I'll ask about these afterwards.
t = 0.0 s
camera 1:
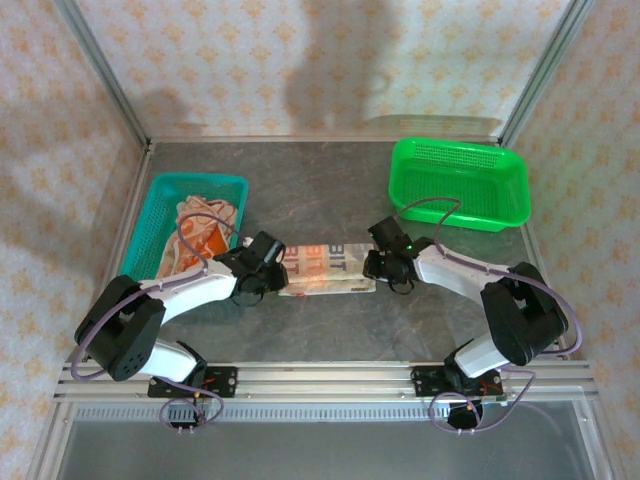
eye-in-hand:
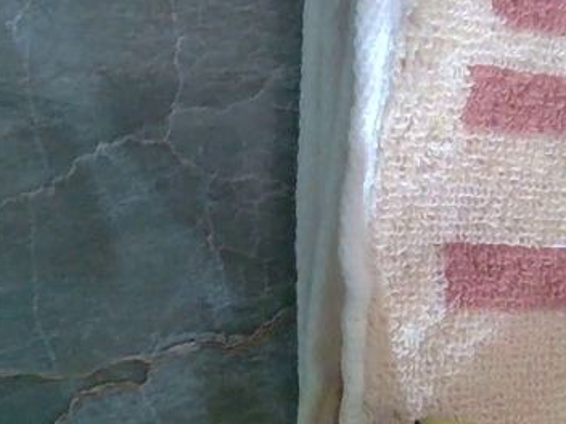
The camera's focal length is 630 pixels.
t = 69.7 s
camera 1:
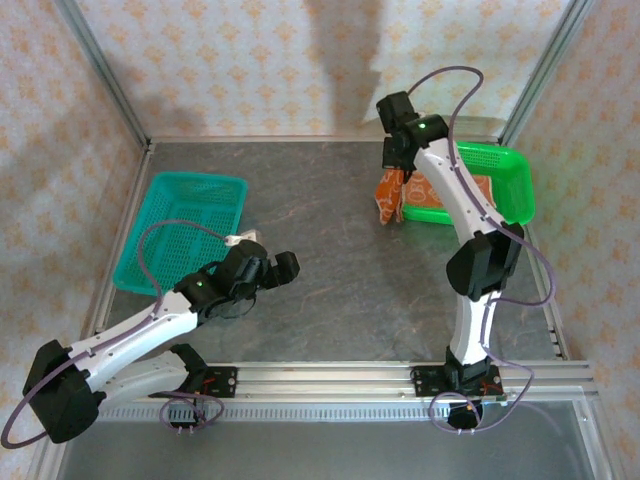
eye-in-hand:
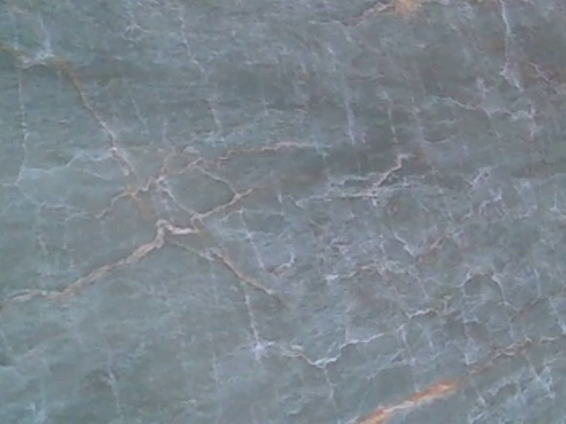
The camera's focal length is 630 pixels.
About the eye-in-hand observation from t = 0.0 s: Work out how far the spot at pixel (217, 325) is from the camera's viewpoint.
The spot at pixel (217, 325) is at a depth of 10.6cm.
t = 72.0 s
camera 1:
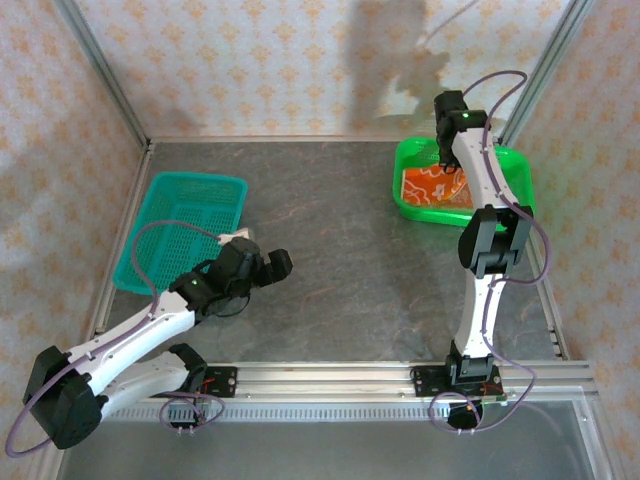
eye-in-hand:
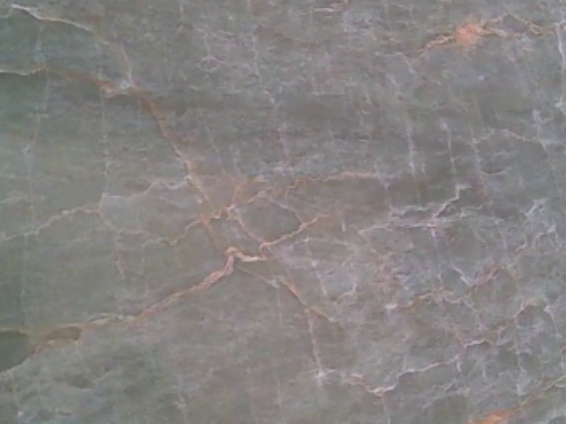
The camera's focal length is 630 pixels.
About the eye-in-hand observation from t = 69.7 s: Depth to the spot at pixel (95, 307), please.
The scene depth at the spot at pixel (95, 307) is 20.0cm.
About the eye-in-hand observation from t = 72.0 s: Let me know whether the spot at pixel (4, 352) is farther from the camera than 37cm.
no
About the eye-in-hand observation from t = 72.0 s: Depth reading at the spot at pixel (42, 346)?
The camera's distance to the spot at pixel (42, 346) comes out to 18.7cm.
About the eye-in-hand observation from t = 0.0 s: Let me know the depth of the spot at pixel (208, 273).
By my estimate, the spot at pixel (208, 273) is 10.5cm from the camera.
